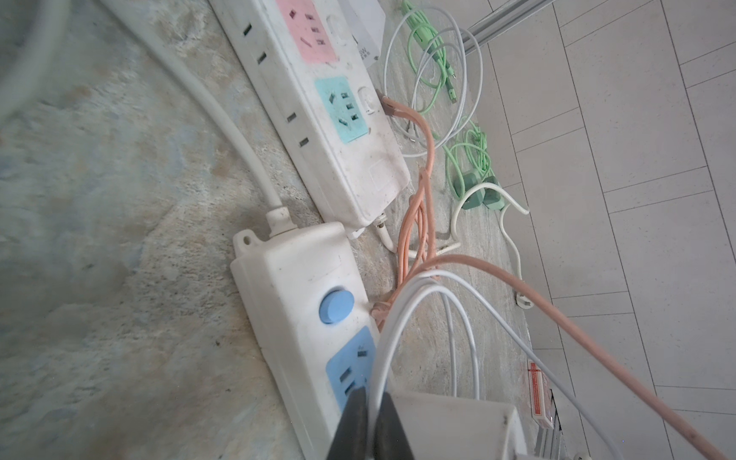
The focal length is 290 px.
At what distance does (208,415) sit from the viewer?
0.106 m

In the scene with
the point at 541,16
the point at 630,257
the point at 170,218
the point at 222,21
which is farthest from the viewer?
the point at 541,16

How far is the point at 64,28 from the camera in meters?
0.100

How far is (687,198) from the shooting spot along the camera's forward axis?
480mm

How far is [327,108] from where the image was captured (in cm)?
15.7

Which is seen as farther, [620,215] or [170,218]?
[620,215]

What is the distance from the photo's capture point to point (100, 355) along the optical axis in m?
0.087

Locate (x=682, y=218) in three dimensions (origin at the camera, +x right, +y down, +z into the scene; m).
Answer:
(0.528, -0.019, 0.485)

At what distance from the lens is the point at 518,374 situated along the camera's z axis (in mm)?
446

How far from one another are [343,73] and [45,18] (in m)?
0.126

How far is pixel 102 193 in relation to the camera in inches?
3.82

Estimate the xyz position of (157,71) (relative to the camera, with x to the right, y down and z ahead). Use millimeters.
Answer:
(-89, -62, 121)

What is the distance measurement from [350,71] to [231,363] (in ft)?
0.550

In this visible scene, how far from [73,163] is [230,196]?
2.04 inches

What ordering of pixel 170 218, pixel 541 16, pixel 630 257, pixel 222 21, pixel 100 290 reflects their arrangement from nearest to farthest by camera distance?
pixel 100 290
pixel 170 218
pixel 222 21
pixel 630 257
pixel 541 16

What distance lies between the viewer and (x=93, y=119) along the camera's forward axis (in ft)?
0.328

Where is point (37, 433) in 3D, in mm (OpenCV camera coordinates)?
(-90, 52, 74)

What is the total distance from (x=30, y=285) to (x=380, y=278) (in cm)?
17.1

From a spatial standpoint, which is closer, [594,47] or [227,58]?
[227,58]

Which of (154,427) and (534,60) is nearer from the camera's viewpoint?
(154,427)

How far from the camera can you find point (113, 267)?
0.095 m

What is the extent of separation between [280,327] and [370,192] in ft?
0.293

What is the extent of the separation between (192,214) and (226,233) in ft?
0.050
